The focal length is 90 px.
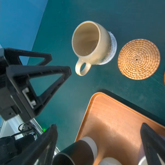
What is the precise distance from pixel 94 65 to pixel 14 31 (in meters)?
0.419

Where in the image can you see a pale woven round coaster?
(113,47)

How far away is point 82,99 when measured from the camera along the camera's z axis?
33.3 centimetres

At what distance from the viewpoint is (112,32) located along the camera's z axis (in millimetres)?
278

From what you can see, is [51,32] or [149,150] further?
[51,32]

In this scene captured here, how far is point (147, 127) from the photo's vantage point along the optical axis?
78 millimetres

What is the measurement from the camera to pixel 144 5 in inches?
8.86

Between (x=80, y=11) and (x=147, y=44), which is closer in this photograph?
(x=147, y=44)

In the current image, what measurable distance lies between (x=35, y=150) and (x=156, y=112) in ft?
0.830

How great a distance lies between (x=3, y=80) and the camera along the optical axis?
0.430 feet

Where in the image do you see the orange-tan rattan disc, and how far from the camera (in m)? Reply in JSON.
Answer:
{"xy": [139, 59], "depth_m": 0.228}

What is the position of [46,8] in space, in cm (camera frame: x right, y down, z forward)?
(-18.0, -35.5, 48.3)

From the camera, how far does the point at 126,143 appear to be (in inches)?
9.62

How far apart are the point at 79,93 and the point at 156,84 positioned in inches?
9.31

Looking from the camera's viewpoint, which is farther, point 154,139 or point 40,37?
point 40,37

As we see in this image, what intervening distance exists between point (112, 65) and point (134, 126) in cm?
17.1

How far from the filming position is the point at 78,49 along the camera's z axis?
249 millimetres

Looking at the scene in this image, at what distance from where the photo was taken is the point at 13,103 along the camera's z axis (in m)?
0.133

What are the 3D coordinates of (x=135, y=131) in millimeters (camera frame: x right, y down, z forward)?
(140, 120, 231)
